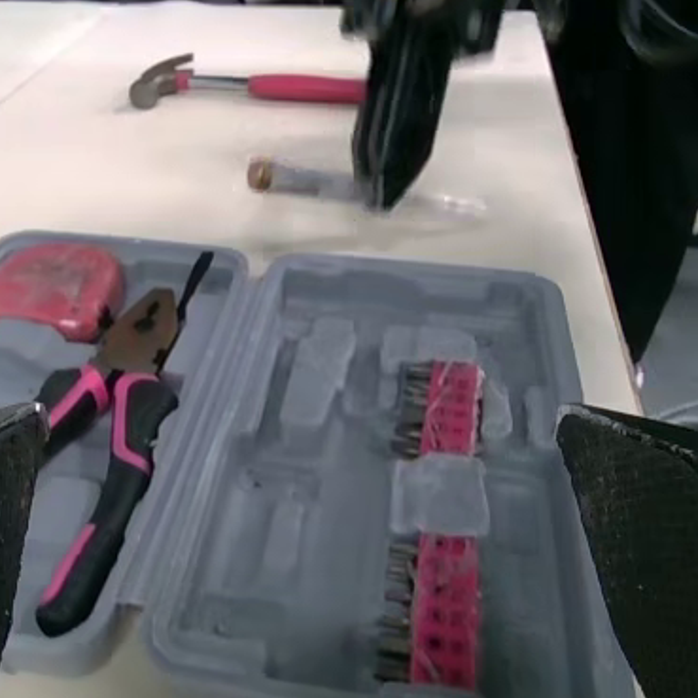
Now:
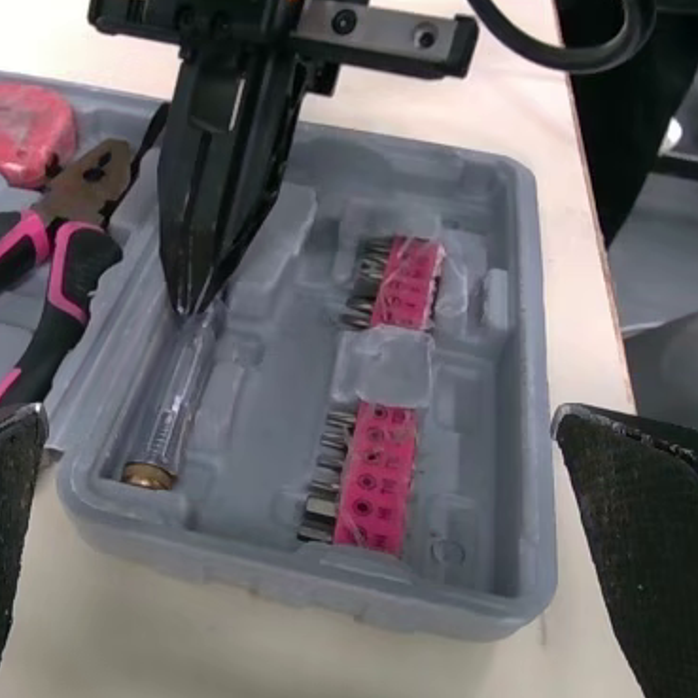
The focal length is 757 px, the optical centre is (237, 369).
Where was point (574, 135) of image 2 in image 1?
[592, 244]
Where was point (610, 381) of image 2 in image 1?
hidden
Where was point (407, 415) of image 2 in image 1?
[467, 543]
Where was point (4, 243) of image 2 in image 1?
[68, 400]
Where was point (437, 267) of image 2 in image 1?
[479, 390]
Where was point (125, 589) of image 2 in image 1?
out of view
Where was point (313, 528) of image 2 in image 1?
[388, 667]
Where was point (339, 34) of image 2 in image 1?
moved
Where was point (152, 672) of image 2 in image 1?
out of view
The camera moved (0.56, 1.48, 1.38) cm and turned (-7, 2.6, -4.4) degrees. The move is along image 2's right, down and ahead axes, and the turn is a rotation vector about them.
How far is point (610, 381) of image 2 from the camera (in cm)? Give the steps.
In image 1: hidden, so can't triangulate
Estimated depth ≈ 24.0 cm
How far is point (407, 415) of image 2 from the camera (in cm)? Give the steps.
In image 1: (467, 543)
Lens distortion: small
With the camera's turn undone = (467, 543) rotated by (7, -2.6, 4.4) degrees = (416, 462)
Shift in y = 462 − 415 = 47 px
Pixels from centre = 462 − 369 = 93 px
Depth = (focal length × move down − pixels from centre × move ahead) / shift = (757 × 1.48 − 93 × 1.38) / 47 = (1120.36 − 128.34) / 47 = 992.02 / 47 = 21.1 cm
